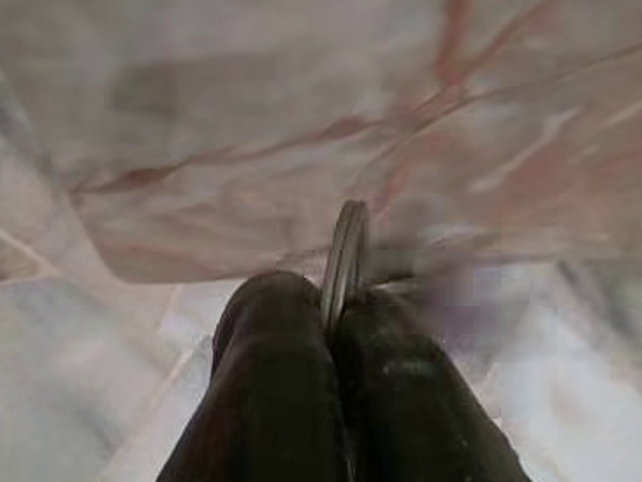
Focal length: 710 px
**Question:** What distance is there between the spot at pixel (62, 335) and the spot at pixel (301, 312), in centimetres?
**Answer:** approximately 64.7 cm

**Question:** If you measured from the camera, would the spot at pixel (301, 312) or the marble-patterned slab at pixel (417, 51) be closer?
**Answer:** the spot at pixel (301, 312)

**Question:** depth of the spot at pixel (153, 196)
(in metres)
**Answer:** approximately 0.315 m

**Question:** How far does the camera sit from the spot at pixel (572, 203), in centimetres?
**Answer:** approximately 37.8 cm

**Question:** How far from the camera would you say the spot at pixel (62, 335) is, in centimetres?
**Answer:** approximately 67.1 cm

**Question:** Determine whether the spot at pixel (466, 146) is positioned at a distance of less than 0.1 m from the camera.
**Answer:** no

